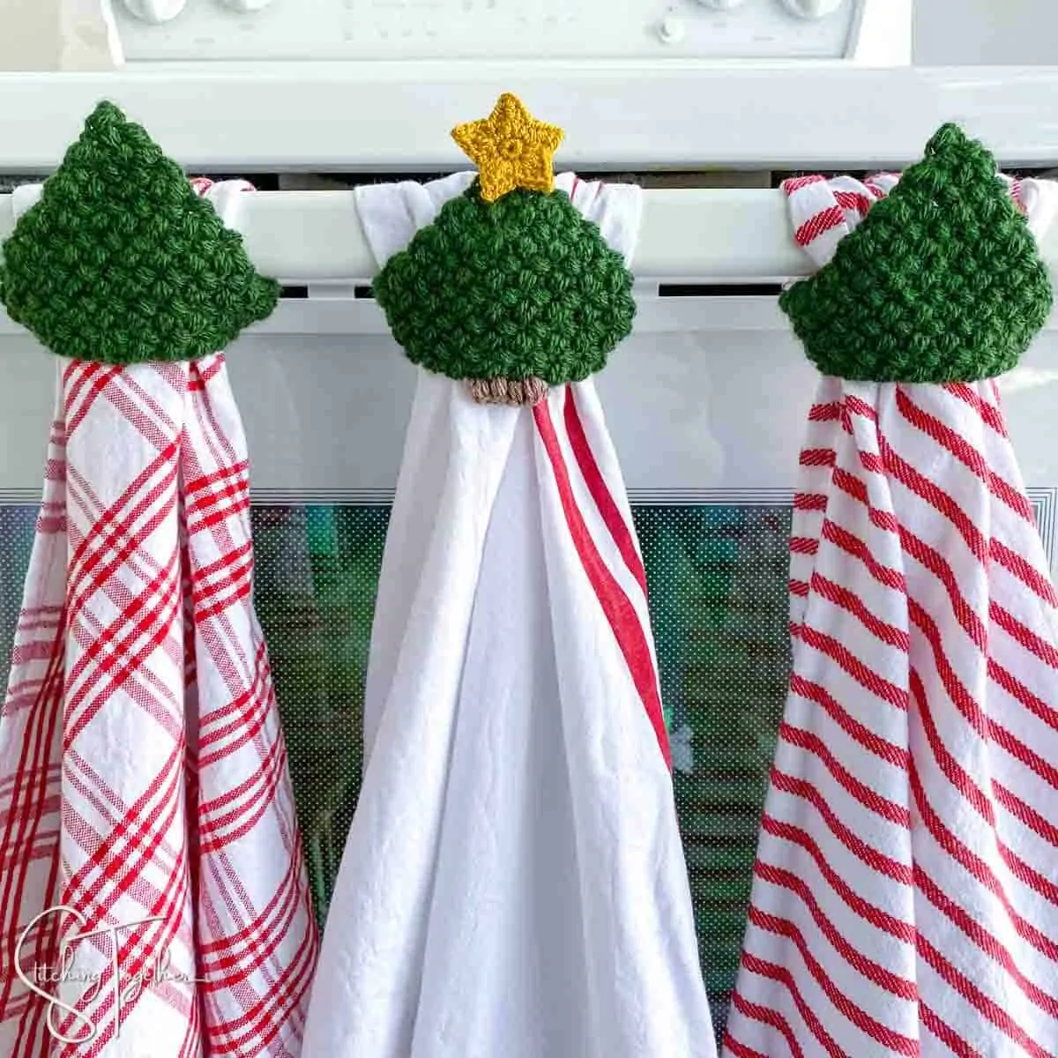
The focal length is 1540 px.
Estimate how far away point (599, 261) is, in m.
0.654
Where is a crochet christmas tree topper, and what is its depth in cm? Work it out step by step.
Pixel: (509, 274)
Endpoints: (509, 94), (509, 403)
Size in pixels = 403 - 94 = 309 px
Real size ~ 13.1 cm
Distance from the camera = focal length * real size / size in pixels = 1540 * 13.1 / 309 = 65.3 cm
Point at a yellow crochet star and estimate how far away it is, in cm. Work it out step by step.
Pixel: (510, 149)
Endpoints: (466, 122), (554, 181)
Size in pixels = sqrt((554 - 466)**2 + (181 - 122)**2) = 106 px
Real size ~ 4.4 cm
Distance from the camera = focal length * real size / size in pixels = 1540 * 4.4 / 106 = 63.9 cm
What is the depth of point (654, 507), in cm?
80.4
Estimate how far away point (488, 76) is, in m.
0.813
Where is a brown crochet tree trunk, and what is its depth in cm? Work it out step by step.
Pixel: (507, 391)
Endpoints: (466, 387), (546, 391)
Size in pixels = sqrt((546 - 466)**2 + (391 - 387)**2) = 80 px
Real size ~ 3.4 cm
Distance from the camera = focal length * real size / size in pixels = 1540 * 3.4 / 80 = 65.5 cm
